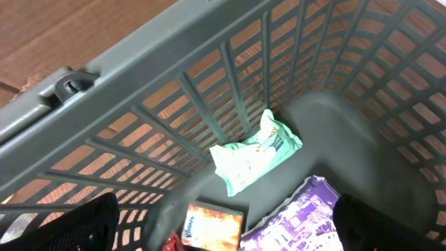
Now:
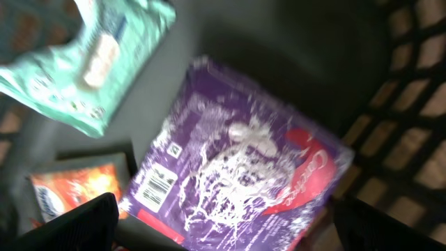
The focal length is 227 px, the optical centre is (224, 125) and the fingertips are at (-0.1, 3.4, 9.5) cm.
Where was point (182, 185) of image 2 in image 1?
[293, 245]
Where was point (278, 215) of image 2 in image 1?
out of view
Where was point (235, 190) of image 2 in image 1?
out of view
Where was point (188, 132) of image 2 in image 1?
[306, 214]
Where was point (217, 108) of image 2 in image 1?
[327, 207]
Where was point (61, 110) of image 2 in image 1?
[227, 174]
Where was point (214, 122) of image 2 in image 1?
[323, 214]
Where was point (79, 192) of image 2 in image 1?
[215, 226]
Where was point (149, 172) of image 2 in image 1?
[274, 229]
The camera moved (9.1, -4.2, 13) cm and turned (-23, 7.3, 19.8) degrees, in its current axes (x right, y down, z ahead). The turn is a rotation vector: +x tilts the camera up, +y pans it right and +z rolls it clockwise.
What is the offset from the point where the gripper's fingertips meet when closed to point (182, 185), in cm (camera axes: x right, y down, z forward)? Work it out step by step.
Same point in image 1: (293, 245)
Lens distortion: small
With the camera's turn undone = (293, 245) rotated by (23, -7.3, -19.8) degrees = (275, 123)
Shift in x = 275 − 182 = 93 px
Pixels from centre = 275 − 224 = 51 px
Depth = (focal length × move right − pixels from centre × move ahead) ÷ shift = (227 × 9.1 − 51 × 13) ÷ 93 = (2065.7 − 663) ÷ 93 = 1402.7 ÷ 93 = 15.1 cm
Right of the camera = (x − centre x) × depth ÷ focal length = (182 − 224) × 15.1 ÷ 227 = -2.8 cm
Down from the camera = (y − centre y) × depth ÷ focal length = (185 − 125) × 15.1 ÷ 227 = 4.0 cm
From the fingertips = (right, down, depth) − fingertips = (-2.8, 4.0, 15.1) − (-0.1, 3.4, 9.5) = (-2.7, 0.6, 5.6) cm
Is that point where the fingertips would close? no
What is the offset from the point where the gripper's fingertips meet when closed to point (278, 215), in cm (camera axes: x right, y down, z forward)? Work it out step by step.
Same point in image 1: out of view, so can't triangulate
Depth ≈ 15.0 cm
Right of the camera = (x − centre x) × depth ÷ focal length = (278 − 224) × 15.0 ÷ 227 = 3.6 cm
Down from the camera = (y − centre y) × depth ÷ focal length = (215 − 125) × 15.0 ÷ 227 = 5.9 cm
From the fingertips = (right, down, depth) − fingertips = (3.6, 5.9, 15.0) − (-0.1, 3.4, 9.5) = (3.7, 2.5, 5.5) cm
Is that point where the fingertips would close? no
